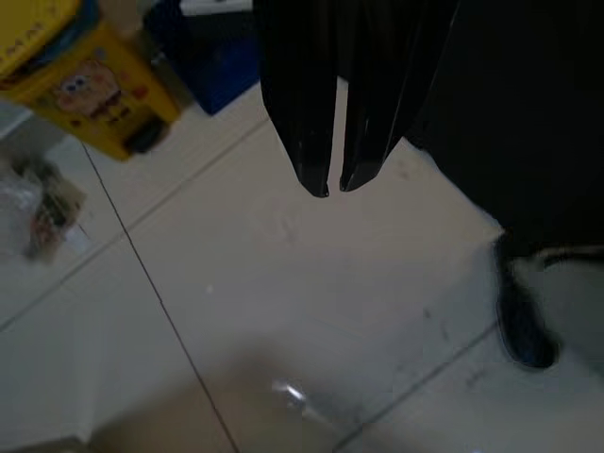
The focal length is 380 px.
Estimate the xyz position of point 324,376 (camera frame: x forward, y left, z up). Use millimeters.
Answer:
(602, -35, -230)

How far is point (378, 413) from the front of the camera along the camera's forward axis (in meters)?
0.567

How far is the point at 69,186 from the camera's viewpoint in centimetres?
84.4

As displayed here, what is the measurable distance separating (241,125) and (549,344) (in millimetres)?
669

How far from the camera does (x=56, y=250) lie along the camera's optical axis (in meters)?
0.809

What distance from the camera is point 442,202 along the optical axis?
0.619m

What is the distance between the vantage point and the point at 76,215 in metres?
0.819

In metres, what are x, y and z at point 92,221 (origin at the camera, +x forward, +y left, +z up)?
(0.809, 0.455, 0.025)

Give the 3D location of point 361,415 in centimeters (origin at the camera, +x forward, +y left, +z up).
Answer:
(57.2, -9.1, -28.1)

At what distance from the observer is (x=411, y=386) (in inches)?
22.33

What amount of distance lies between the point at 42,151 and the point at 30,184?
0.134 m

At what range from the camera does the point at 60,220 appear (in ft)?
2.673

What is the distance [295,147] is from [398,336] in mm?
560

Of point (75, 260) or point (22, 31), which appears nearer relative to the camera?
point (22, 31)

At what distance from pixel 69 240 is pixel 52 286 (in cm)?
10.4

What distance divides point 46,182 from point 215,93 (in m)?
0.434

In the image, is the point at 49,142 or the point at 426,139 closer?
the point at 426,139

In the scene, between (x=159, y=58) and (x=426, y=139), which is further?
(x=159, y=58)

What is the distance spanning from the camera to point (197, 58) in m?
0.856

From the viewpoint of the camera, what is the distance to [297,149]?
0.081 meters

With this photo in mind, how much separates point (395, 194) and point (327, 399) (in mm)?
355
